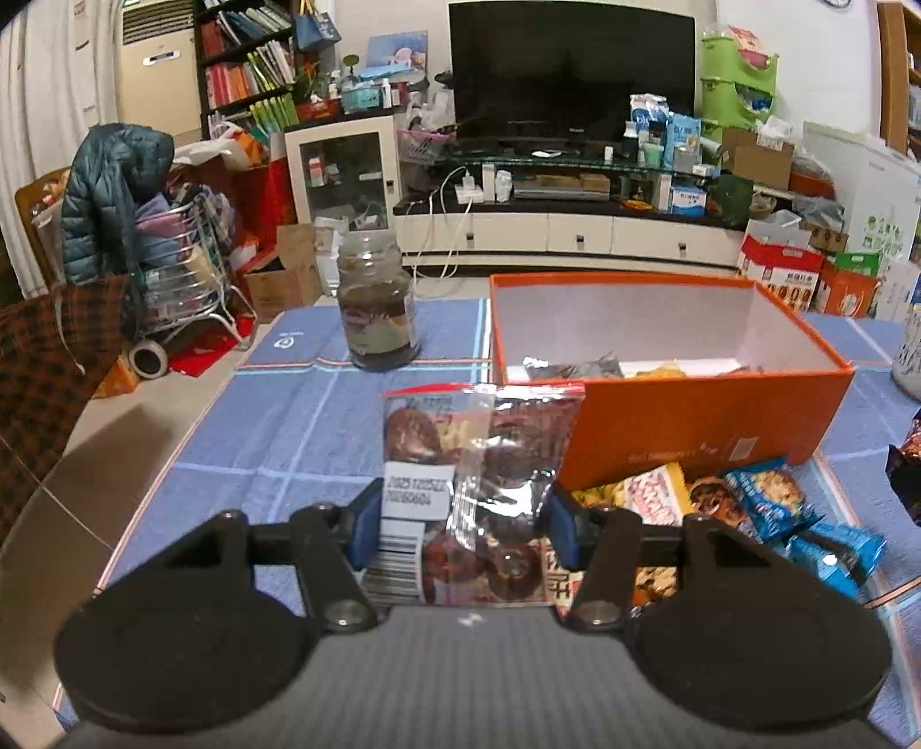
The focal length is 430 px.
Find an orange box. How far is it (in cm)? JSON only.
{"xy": [720, 417], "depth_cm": 25.7}
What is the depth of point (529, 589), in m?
0.11
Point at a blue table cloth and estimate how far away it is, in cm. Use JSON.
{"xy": [289, 438], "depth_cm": 36.5}
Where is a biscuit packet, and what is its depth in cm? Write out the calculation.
Pixel: (471, 456)
Edge pixels: (384, 482), (544, 502)
Span in the image = √((544 − 384)² + (502 − 482)²) = 161 px
Actual span ≈ 4.9 cm
Depth = focal length × actual span ÷ span in the image = 430 × 4.9 ÷ 161 = 13.1 cm
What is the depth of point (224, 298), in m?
1.24
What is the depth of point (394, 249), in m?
0.41
